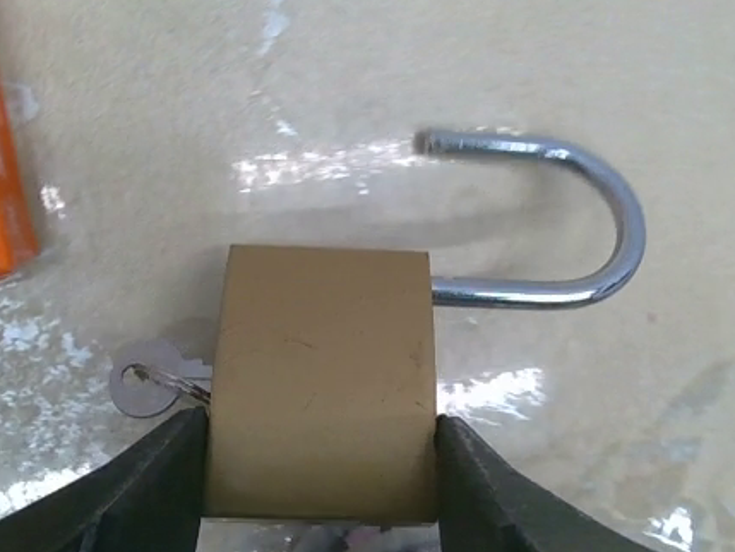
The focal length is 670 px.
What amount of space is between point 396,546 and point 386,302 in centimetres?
6.1

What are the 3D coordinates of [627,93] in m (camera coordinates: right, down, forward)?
(0.081, -0.057, 0.213)

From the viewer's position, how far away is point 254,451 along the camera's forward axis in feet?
0.440

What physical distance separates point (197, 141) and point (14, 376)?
3.13 inches

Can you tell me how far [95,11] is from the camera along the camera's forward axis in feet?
0.559

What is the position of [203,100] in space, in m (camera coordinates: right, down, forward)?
(-0.044, -0.047, 0.180)

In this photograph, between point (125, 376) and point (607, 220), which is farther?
point (607, 220)

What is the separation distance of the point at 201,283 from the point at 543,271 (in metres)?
0.106

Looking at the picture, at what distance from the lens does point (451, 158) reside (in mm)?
200

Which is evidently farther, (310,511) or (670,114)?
(670,114)

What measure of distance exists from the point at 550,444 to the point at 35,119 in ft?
0.596

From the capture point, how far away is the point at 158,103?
17.7cm

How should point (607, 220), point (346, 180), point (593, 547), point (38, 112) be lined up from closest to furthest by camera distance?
point (593, 547) → point (38, 112) → point (346, 180) → point (607, 220)

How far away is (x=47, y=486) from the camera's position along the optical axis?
0.179m

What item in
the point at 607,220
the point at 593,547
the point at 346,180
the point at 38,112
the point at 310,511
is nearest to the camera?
the point at 593,547

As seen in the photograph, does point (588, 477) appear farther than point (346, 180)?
Yes

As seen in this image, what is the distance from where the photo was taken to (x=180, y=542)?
0.389 feet

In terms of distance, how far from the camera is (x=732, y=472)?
0.243 meters

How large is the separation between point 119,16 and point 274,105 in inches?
1.76

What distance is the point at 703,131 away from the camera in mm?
222

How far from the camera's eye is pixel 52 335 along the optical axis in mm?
176

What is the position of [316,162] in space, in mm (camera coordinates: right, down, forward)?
(-14, -32, 189)

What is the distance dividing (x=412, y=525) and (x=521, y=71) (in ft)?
0.447
